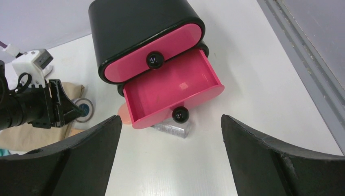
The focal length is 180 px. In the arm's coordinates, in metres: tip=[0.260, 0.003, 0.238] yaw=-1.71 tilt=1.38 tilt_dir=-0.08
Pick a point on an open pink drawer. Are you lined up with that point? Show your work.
Open pink drawer: at (171, 87)
Going straight down, the gripper lands at: (205, 159)
Gap right in the image ≈ -0.046 m
Gap up in the image ≈ 0.130 m
Image right, in the arm's axes = (cos(yaw), sin(yaw)) = (cos(-1.71), sin(-1.71)) = (-0.139, -0.990)
Image up, in the arm's axes = (-sin(yaw), cos(yaw)) = (0.990, -0.139)
Move = gap right * image right + gap up * image up = -0.046 * (-0.139, -0.990) + 0.130 * (0.990, -0.139) = (0.135, 0.027) m
Target = tip + move = (0.260, 0.003) + (0.135, 0.027) = (0.395, 0.030) m
Length of the move = sqrt(0.135^2 + 0.027^2) = 0.138 m
Lined up (within 0.02 m)? 0.138 >= 0.02, so no
